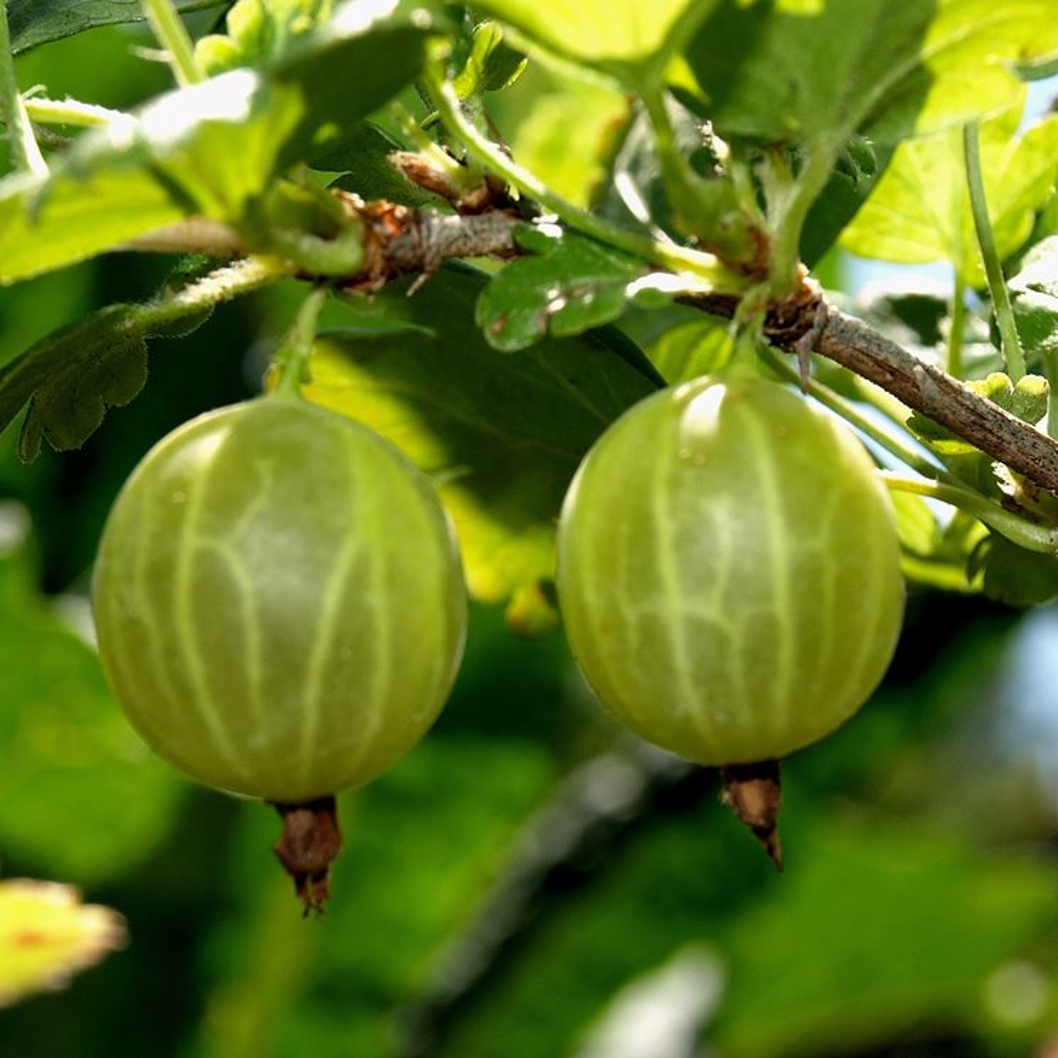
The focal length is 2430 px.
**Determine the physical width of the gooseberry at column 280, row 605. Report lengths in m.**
0.017 meters.

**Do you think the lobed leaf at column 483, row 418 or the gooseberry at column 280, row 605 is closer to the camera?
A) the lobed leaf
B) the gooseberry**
B)

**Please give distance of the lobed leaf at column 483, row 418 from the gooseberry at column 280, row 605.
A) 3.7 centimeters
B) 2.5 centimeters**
A)

